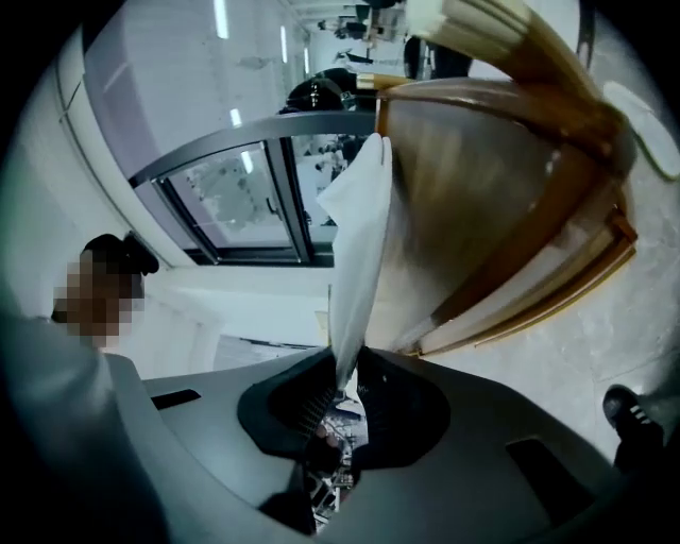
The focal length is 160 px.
Q: Judging from the image, how far is the spot at pixel [236, 211] from the spot at pixel [294, 311] (m)? Roughly is fine. Just the number.
A: 0.9
Q: Which is at less depth: the spot at pixel [236, 211] or the spot at pixel [234, 247]?
A: spot at pixel [236, 211]
Q: Depth order question: does the spot at pixel [296, 218] come after the spot at pixel [294, 311] going away from the camera? True or false?
A: False.
Q: What is the distance between the camera and the spot at pixel [304, 294] (m)? Roughly is fine. Just the number.
A: 1.1
Q: What depth would a depth sensor at the camera report for the spot at pixel [322, 271] (m)? Roughly is fine. Just the number.
A: 1.2
Q: dist the spot at pixel [296, 218] to the spot at pixel [304, 294] (m)? Roughly is fine. Just the number.
A: 0.5
Q: The spot at pixel [273, 245] — depth (m)? Roughly is fine. Just the number.
A: 1.2
